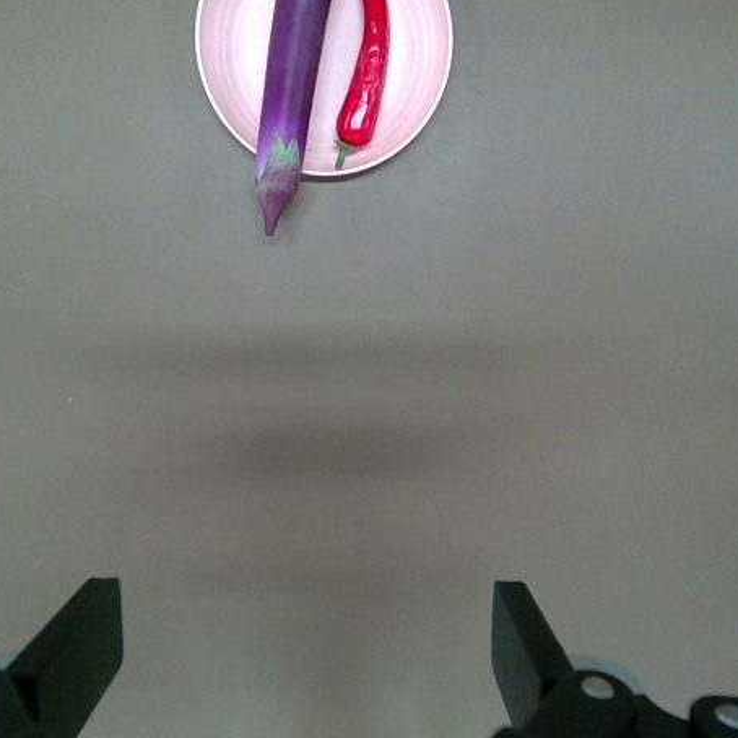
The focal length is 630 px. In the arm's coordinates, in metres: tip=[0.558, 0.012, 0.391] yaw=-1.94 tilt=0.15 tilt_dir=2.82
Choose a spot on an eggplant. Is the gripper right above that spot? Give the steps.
Eggplant: pixel (282, 112)
Going straight down, the gripper lands at: (334, 319)
Error right in the image ≈ -0.034 m
Error up in the image ≈ 0.163 m
Image right, in the arm's axes = (cos(yaw), sin(yaw)) = (cos(-1.94), sin(-1.94)) = (-0.361, -0.933)
Image up, in the arm's axes = (-sin(yaw), cos(yaw)) = (0.933, -0.361)
Move = error right × image right + error up × image up = -0.034 × (-0.361, -0.933) + 0.163 × (0.933, -0.361) = (0.164, -0.027) m
Goal = tip + move = (0.558, 0.012) + (0.164, -0.027) = (0.722, -0.015) m
Length of the move = √(0.164² + (-0.027)²) = 0.166 m
Lined up (within 0.02 m)? 0.166 ≥ 0.02, so no
